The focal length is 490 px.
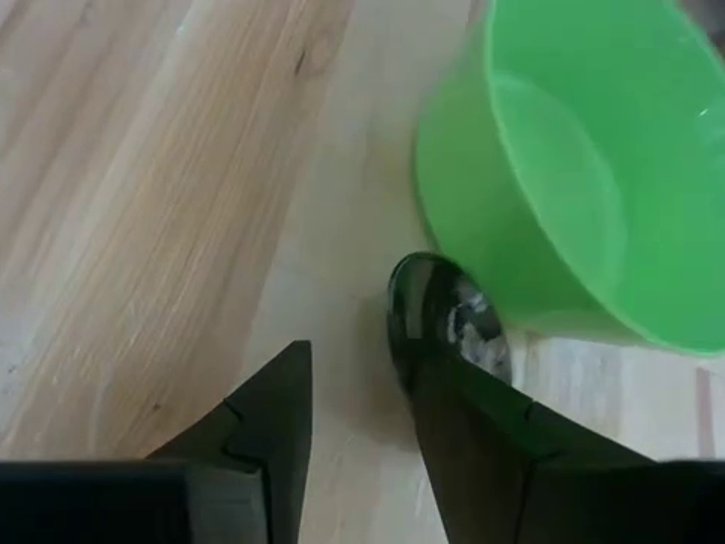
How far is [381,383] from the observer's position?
13.2cm

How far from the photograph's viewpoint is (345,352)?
0.424 feet

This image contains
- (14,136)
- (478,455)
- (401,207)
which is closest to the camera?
(478,455)

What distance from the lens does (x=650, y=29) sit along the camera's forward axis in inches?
7.18

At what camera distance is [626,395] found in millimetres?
182

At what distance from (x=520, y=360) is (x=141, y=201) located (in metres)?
0.122

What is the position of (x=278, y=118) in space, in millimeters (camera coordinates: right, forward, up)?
(-24, 137, 43)

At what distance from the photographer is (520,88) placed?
7.73 inches

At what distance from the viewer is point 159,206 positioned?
114 millimetres

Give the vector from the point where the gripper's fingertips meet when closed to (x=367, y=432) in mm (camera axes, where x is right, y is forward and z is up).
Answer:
(0, 17, -21)

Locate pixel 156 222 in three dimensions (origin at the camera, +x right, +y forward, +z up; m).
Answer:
(-0.049, 0.112, 0.012)

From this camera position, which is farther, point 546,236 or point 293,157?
point 293,157

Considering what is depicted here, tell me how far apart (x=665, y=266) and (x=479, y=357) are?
0.098m

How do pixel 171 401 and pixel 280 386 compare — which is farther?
pixel 171 401

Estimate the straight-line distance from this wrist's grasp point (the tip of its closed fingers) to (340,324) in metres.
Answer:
0.023

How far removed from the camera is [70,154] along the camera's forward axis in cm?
10.6

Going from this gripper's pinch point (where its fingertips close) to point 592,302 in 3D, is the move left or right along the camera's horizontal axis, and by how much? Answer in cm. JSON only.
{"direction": "right", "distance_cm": 4.9}

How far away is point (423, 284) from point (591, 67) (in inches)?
5.37

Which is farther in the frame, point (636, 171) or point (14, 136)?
point (636, 171)

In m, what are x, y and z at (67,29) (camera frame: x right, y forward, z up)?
(-0.072, 0.113, 0.059)

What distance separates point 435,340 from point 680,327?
0.275 feet

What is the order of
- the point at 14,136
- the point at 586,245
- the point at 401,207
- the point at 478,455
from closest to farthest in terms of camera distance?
the point at 478,455
the point at 14,136
the point at 401,207
the point at 586,245

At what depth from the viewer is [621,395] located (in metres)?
0.181

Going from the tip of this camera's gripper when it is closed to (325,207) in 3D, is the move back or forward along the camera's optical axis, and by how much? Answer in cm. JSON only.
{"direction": "forward", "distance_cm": 2.8}

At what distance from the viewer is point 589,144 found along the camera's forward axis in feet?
0.683

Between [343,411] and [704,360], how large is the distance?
0.559ft
